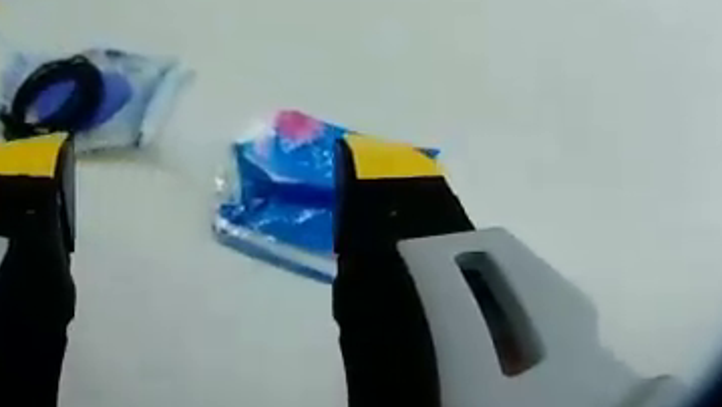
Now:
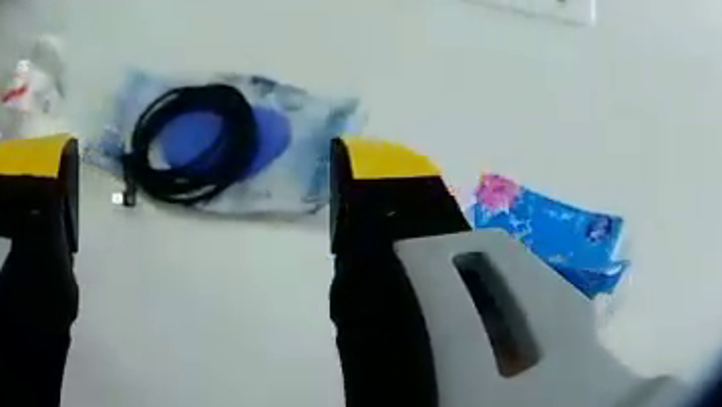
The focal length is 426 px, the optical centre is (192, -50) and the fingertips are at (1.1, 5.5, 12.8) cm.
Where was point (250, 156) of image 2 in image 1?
[95, 108]
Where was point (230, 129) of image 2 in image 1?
[81, 89]
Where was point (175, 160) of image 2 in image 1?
[42, 115]
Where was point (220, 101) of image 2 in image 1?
[77, 70]
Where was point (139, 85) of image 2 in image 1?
[20, 65]
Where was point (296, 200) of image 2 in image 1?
[125, 138]
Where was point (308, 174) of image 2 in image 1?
[136, 119]
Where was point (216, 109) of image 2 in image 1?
[74, 77]
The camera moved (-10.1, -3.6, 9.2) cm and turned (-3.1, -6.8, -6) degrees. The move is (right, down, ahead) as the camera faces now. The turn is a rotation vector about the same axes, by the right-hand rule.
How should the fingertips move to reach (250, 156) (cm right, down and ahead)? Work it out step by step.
In image 1: (95, 108)
Lens distortion: too large to triangulate
Depth ≈ 28.4 cm
Right of the camera ≈ 4.3 cm
Down from the camera ≈ 15.1 cm
From the fingertips = (right, down, depth) - fingertips = (4.3, 15.1, 28.4) - (1.1, 5.5, 12.8) = (3.2, 9.6, 15.6) cm
Is that point where the fingertips would close? no
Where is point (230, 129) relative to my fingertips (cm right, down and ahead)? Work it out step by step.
In image 1: (81, 89)
Lens distortion: too large to triangulate
Depth ≈ 30.7 cm
Right of the camera ≈ 2.9 cm
Down from the camera ≈ 13.8 cm
From the fingertips = (right, down, depth) - fingertips = (2.9, 13.8, 30.7) - (1.1, 5.5, 12.8) = (1.8, 8.3, 17.9) cm
Is that point where the fingertips would close? no
